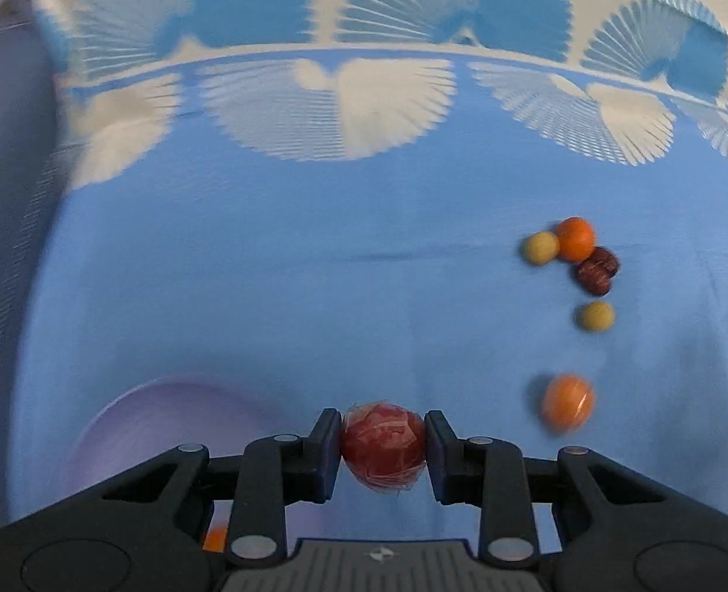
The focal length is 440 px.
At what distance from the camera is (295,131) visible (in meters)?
0.408

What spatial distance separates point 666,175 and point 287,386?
1.483ft

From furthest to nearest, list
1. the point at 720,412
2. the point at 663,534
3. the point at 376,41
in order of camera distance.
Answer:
1. the point at 376,41
2. the point at 720,412
3. the point at 663,534

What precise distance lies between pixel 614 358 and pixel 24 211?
54.3cm

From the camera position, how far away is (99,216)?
36.8 centimetres

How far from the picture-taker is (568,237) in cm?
32.7

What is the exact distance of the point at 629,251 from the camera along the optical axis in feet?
1.142

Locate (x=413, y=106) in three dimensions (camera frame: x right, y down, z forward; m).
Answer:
(0.049, -0.197, 0.421)

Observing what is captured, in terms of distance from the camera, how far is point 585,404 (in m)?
0.260

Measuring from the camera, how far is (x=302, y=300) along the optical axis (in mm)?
331

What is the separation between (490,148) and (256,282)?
25.4 centimetres

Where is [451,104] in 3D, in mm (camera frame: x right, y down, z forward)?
(90, -203, 424)

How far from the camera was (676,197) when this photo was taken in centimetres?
38.0

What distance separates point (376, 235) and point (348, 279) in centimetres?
4.7

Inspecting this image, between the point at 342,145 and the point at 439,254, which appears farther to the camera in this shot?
the point at 342,145

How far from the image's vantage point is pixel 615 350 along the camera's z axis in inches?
12.04

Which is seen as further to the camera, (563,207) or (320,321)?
(563,207)

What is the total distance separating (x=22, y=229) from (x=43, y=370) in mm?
140

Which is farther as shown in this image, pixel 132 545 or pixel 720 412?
pixel 720 412

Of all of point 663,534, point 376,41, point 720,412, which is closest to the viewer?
point 663,534

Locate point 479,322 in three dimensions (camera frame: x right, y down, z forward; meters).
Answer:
(0.087, 0.019, 0.321)

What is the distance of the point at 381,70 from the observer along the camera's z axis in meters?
0.436

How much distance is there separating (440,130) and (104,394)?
38.4cm
